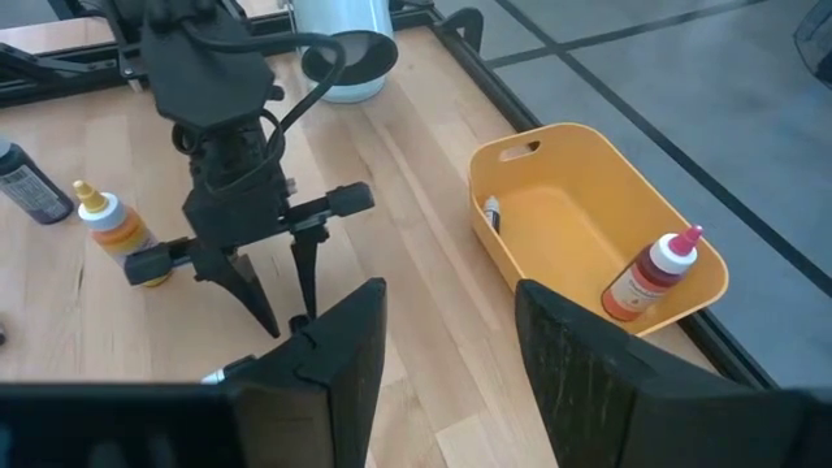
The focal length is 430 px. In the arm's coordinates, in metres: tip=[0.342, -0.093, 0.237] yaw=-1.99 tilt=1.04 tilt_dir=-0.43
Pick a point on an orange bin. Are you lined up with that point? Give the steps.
Orange bin: at (585, 212)
Where the gripper would land if lowered vertically: below the image
Gap right in the image: about 0.167 m
Gap up in the image: about 0.237 m
Image right, in the arm's axes = (cos(yaw), sin(yaw)) = (cos(-1.99), sin(-1.99)) = (-0.407, -0.913)
Image up, in the arm's axes = (-sin(yaw), cos(yaw)) = (0.913, -0.407)
Move = gap right * image right + gap up * image up = 0.167 * (-0.407, -0.913) + 0.237 * (0.913, -0.407) = (0.148, -0.249) m
Target = tip + move = (0.342, -0.093) + (0.148, -0.249) = (0.490, -0.342) m
Length of the move = sqrt(0.148^2 + (-0.249)^2) = 0.290 m
Lined up (within 0.02 m)? 0.290 >= 0.02, so no
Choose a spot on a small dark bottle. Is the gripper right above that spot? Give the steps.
Small dark bottle: at (27, 186)
Where the gripper would land if lowered vertically: below the image
Gap right in the image: about -0.356 m
Gap up in the image: about 0.211 m
Image right, in the arm's axes = (cos(yaw), sin(yaw)) = (cos(-1.99), sin(-1.99)) = (-0.407, -0.913)
Image up, in the arm's axes = (-sin(yaw), cos(yaw)) = (0.913, -0.407)
Move = gap right * image right + gap up * image up = -0.356 * (-0.407, -0.913) + 0.211 * (0.913, -0.407) = (0.338, 0.239) m
Target = tip + move = (0.342, -0.093) + (0.338, 0.239) = (0.680, 0.146) m
Length of the move = sqrt(0.338^2 + 0.239^2) = 0.414 m
Lined up (within 0.02 m)? 0.414 >= 0.02, so no
